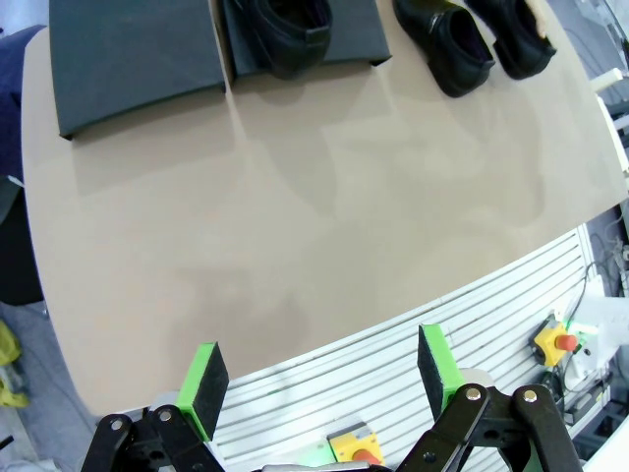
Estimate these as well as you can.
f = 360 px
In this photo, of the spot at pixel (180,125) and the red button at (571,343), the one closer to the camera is the spot at pixel (180,125).
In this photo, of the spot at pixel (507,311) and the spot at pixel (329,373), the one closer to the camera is the spot at pixel (329,373).
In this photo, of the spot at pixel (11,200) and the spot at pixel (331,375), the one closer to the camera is the spot at pixel (331,375).
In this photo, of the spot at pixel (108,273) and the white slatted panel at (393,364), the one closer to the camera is the spot at pixel (108,273).
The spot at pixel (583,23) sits 203.8 centimeters from the camera.
